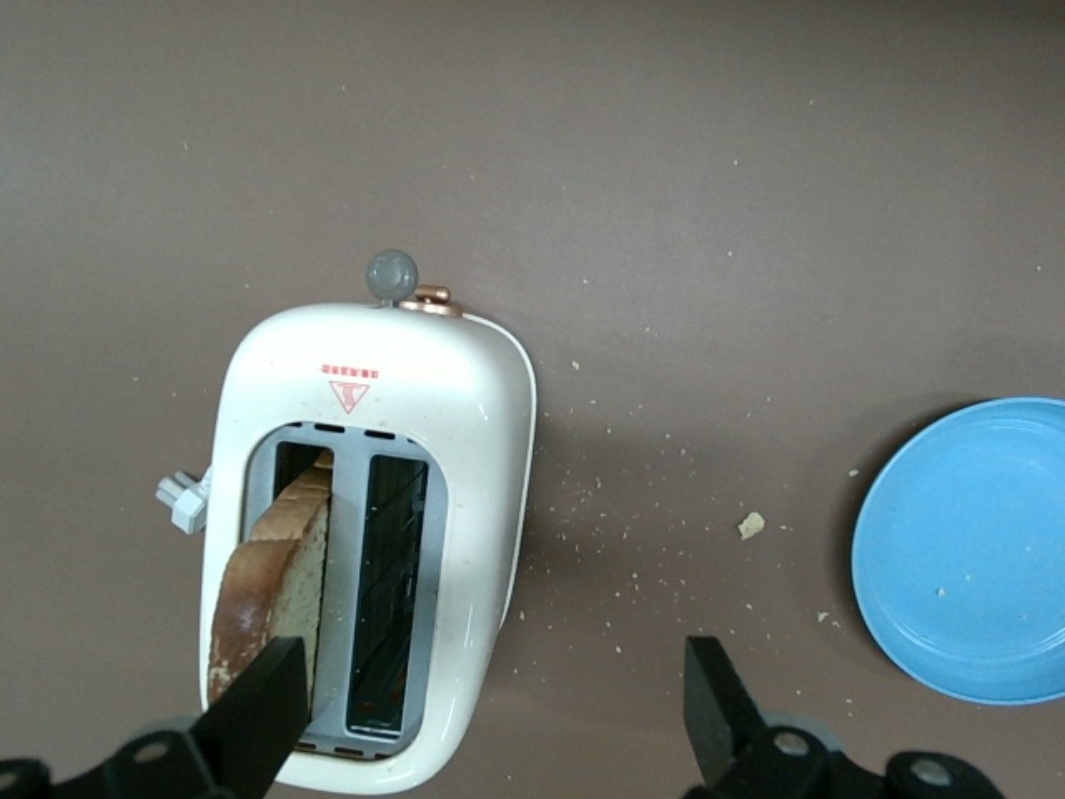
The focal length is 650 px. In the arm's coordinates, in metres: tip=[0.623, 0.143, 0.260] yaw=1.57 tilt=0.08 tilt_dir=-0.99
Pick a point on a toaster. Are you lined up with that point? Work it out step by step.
Toaster: at (481, 448)
Spot straight below the gripper: (549, 446)
Error right in the image ≈ -0.020 m
Error up in the image ≈ 0.031 m
Image right, in the arm's axes = (cos(yaw), sin(yaw)) = (cos(1.57), sin(1.57)) = (0.001, 1.000)
Image up, in the arm's axes = (-sin(yaw), cos(yaw)) = (-1.000, 0.001)
Move = error right × image right + error up × image up = -0.020 × (0.001, 1.000) + 0.031 × (-1.000, 0.001) = (-0.031, -0.020) m
Target = tip + move = (0.623, 0.143) + (-0.031, -0.020) = (0.592, 0.123) m
Distance to move = √((-0.031)² + (-0.020)²) = 0.037 m
Lined up (within 0.02 m)? 0.037 ≥ 0.02, so no
